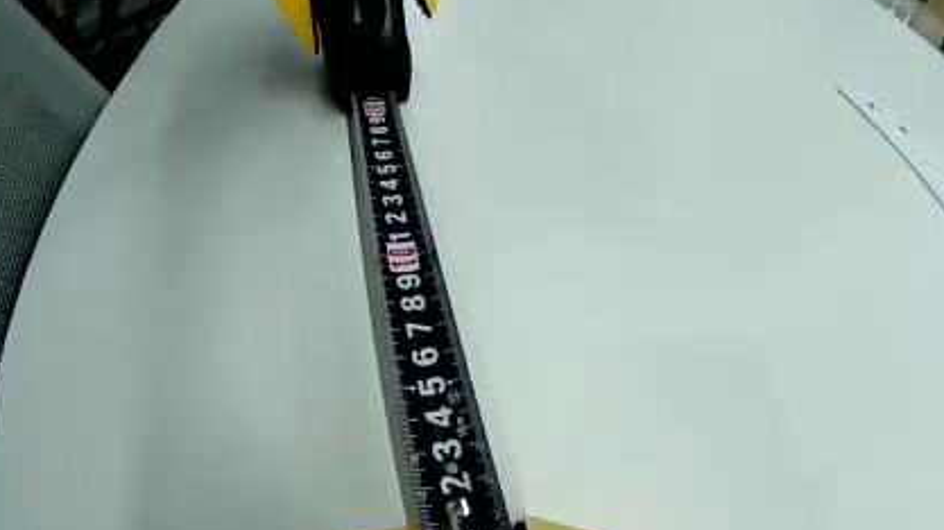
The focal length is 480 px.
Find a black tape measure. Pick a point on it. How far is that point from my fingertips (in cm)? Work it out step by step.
Where the fingertips would meet: pixel (470, 522), depth ~ 12.5 cm
Black tape measure: pixel (442, 447), depth ~ 12.5 cm
Forward = object depth - fingertip depth = 12.5 - 12.5 = 0.0 cm
Right of the fingertips ~ -0.8 cm
Down from the fingertips ~ -2.3 cm
Distance = sqrt(forward**2 + right**2 + down**2) = sqrt(0.0**2 + (-0.8)**2 + (-2.3)**2) = 2.4 cm
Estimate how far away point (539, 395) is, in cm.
15.1
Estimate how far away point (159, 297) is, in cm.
17.8
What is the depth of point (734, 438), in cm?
13.8
